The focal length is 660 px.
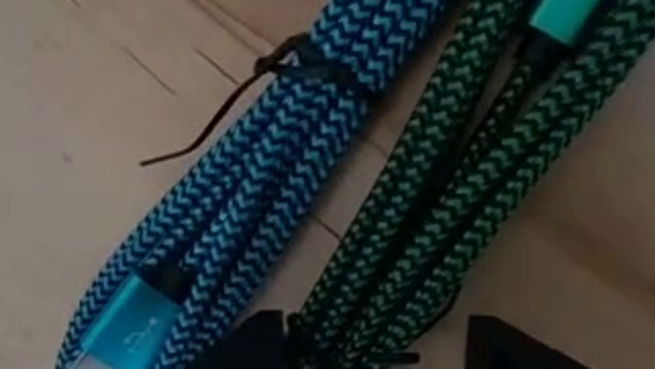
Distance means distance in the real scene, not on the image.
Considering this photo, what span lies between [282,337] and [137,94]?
5.9 centimetres

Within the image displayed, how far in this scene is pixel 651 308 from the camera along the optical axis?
0.341 ft

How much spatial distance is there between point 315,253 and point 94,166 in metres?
0.051

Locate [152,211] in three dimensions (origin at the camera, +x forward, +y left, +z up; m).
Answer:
(0.122, 0.033, -0.005)

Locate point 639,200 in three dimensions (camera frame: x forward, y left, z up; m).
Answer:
(0.105, -0.050, -0.003)

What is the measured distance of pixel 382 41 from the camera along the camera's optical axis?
0.352ft

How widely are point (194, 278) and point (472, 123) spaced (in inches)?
2.17

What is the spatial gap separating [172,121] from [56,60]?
0.099 ft

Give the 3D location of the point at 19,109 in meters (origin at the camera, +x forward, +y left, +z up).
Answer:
(0.141, 0.065, 0.016)

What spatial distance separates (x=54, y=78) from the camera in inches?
5.45

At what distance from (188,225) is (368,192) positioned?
0.033 meters

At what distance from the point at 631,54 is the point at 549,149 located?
0.018 meters

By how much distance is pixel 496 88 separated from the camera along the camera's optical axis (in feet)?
0.353

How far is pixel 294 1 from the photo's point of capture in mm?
122

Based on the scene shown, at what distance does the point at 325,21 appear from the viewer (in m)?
0.110

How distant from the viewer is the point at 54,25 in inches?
5.44

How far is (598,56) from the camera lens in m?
0.097

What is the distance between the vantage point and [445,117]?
0.342ft
